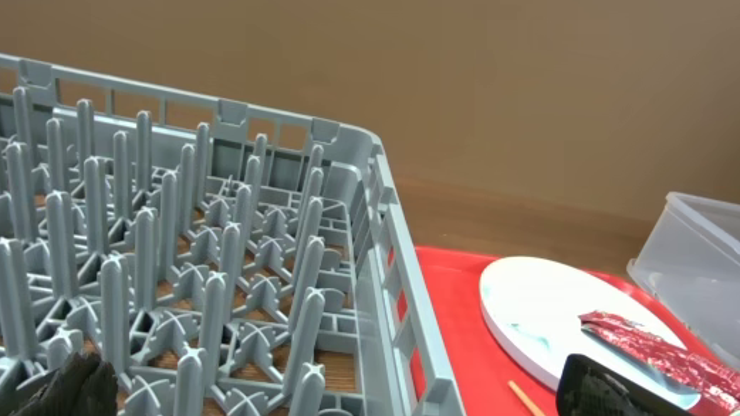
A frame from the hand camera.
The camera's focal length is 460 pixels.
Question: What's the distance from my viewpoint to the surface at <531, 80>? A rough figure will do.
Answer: 61 cm

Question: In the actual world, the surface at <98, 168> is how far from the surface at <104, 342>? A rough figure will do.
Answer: 12 cm

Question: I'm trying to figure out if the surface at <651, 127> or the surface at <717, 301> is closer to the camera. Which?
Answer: the surface at <717, 301>

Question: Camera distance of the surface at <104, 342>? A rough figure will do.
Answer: 24 cm

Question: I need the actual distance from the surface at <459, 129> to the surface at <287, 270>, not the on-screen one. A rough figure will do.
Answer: 35 cm

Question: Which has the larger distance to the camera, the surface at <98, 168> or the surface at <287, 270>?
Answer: the surface at <287, 270>

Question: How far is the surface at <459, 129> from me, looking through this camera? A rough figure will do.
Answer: 63 cm

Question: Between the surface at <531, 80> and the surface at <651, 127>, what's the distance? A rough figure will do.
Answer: 20 cm

